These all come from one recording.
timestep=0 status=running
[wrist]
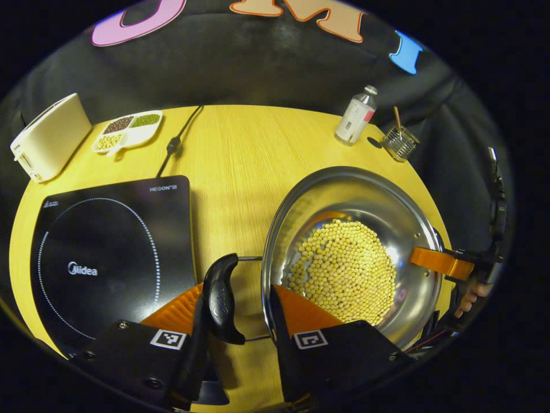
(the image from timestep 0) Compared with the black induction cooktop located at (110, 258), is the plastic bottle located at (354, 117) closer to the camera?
No.
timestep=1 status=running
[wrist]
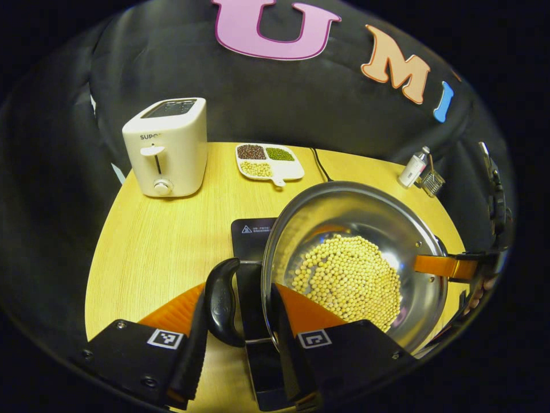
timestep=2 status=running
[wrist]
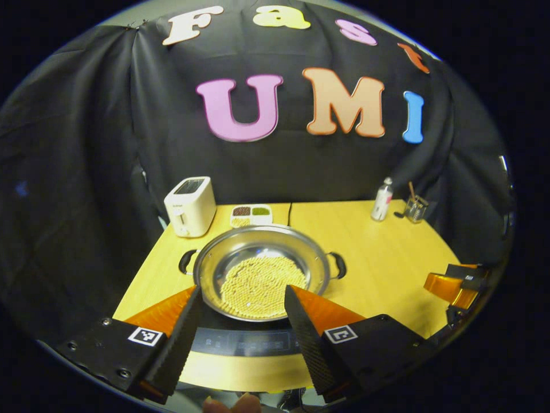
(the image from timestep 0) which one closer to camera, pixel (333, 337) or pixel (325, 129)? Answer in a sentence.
Of pixel (333, 337) and pixel (325, 129), the camera is closer to pixel (333, 337).
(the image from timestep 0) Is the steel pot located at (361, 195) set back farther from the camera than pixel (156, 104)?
No.
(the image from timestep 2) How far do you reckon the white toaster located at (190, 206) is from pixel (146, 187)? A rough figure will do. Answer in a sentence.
The real-world distance between the white toaster located at (190, 206) and pixel (146, 187) is approximately 15 inches.
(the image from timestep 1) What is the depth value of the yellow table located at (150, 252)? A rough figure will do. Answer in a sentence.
The yellow table located at (150, 252) appears at a camera distance of 9 inches.
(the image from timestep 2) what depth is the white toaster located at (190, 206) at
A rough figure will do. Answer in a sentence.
Relative to the camera, the white toaster located at (190, 206) sits at a depth of 20 inches.
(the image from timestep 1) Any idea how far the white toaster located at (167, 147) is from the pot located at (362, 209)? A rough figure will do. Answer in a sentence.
The white toaster located at (167, 147) and the pot located at (362, 209) sit about 11 inches from each other.
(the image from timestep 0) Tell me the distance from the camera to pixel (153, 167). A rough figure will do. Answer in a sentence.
Relative to the camera, pixel (153, 167) sits at a depth of 10 inches.
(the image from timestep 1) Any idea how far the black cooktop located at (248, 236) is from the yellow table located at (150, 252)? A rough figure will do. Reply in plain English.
Straight-line distance, the black cooktop located at (248, 236) to the yellow table located at (150, 252): 6 inches.
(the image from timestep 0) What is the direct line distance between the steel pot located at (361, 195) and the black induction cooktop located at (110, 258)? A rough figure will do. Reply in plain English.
Straight-line distance, the steel pot located at (361, 195) to the black induction cooktop located at (110, 258): 12 inches.
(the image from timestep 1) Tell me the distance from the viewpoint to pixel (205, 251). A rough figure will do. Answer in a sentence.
The camera sees pixel (205, 251) at a depth of 10 inches.
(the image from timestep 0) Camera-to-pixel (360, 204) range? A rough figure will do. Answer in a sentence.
The distance from the camera to pixel (360, 204) is 9 inches.
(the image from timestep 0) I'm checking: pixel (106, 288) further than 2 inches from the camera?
Yes.
